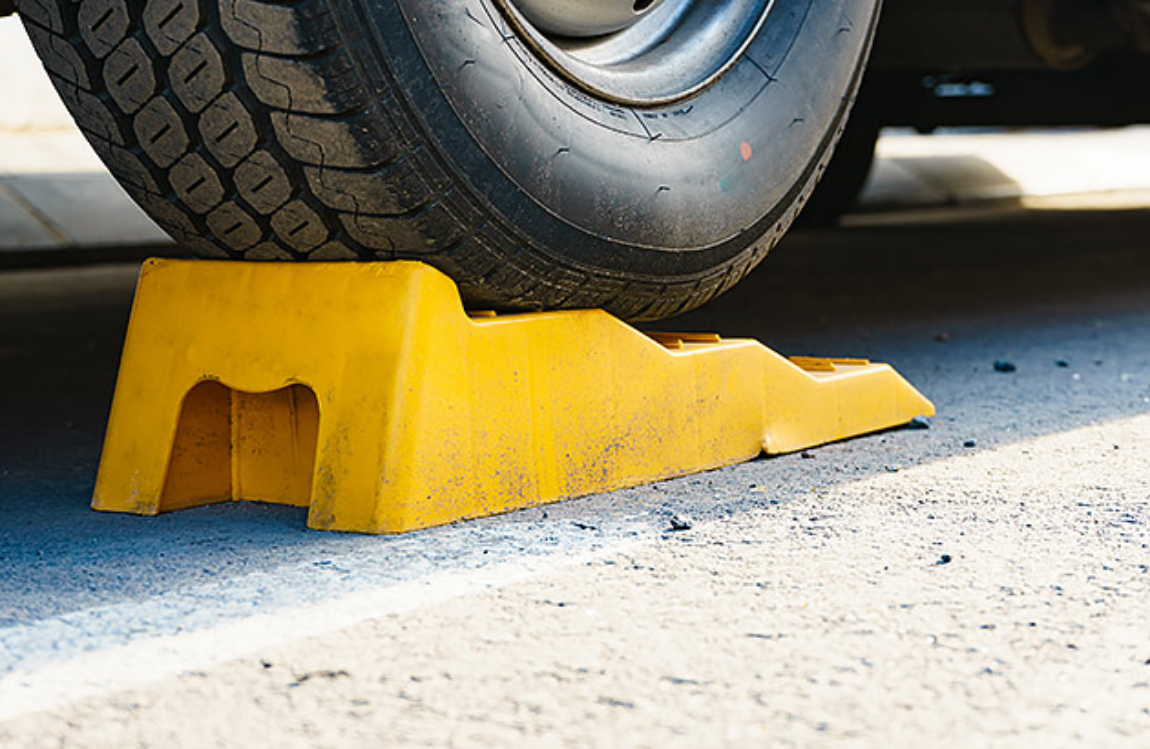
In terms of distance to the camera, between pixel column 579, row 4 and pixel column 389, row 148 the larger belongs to pixel column 579, row 4.
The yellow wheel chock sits 129 centimetres from the camera.
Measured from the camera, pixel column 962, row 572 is 119 centimetres away.
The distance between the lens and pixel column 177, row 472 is 136 centimetres.
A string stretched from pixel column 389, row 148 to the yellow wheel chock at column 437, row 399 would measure 15 centimetres.
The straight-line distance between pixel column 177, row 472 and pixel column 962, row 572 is 48 centimetres.
